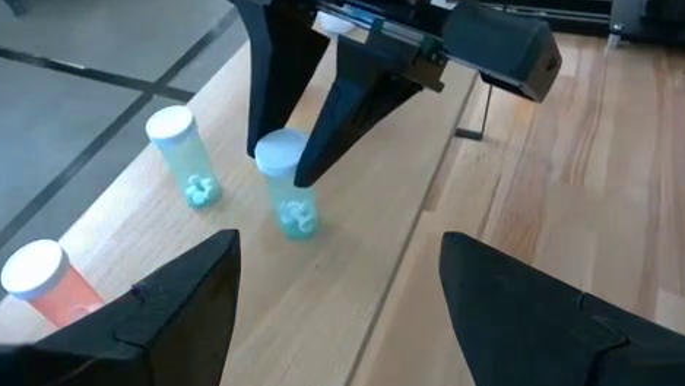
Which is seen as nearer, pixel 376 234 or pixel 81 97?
pixel 376 234

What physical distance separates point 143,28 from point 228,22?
47.7 cm

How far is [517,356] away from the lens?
81mm

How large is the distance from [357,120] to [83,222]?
0.189 metres

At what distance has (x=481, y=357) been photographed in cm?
9.2

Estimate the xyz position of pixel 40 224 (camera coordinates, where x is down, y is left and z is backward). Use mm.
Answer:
(112, 1073, -1597)

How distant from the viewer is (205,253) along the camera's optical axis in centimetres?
8.9

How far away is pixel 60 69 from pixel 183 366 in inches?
104.50

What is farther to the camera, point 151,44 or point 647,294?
point 151,44

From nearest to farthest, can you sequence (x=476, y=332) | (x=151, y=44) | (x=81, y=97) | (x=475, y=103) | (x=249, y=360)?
(x=476, y=332) < (x=249, y=360) < (x=475, y=103) < (x=81, y=97) < (x=151, y=44)

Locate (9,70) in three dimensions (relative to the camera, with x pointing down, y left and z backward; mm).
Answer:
(-633, 1734, -2292)

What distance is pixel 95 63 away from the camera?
2.236 meters

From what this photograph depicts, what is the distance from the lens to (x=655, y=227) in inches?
16.51

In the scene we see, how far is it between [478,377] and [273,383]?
5.61 inches

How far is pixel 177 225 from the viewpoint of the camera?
0.909ft

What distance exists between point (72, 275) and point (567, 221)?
390 mm

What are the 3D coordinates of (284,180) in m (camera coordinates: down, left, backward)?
(-0.006, 0.028, -0.223)

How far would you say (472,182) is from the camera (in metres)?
0.471

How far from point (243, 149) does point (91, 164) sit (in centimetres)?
171.6

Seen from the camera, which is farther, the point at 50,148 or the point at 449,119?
the point at 50,148

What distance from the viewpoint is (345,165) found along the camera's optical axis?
0.296 metres

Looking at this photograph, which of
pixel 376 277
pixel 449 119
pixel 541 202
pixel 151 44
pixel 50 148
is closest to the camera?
pixel 376 277

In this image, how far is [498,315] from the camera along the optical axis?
0.086 m
